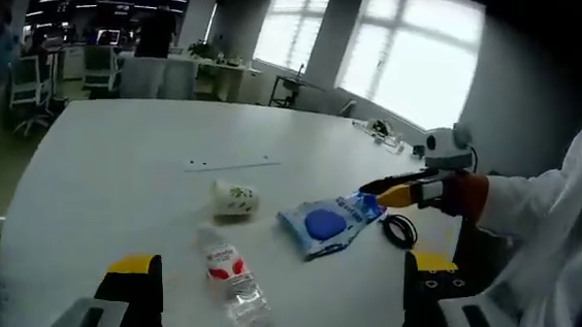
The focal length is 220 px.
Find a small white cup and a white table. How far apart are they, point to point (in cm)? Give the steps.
Small white cup: pixel (233, 199), depth ≈ 36.9 cm
White table: pixel (102, 164), depth ≈ 37.7 cm
Offset across the image ≈ 34.0 cm
Depth offset = 37.7 - 36.9 = 0.8 cm
Straight-line distance = √(offset across the image² + depth offset²) = √(34.0² + 0.8²) = 34.0 cm
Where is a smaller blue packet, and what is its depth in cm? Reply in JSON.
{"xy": [368, 207], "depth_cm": 54.9}
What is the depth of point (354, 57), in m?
2.66
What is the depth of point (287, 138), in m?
0.88
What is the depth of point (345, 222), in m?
0.47
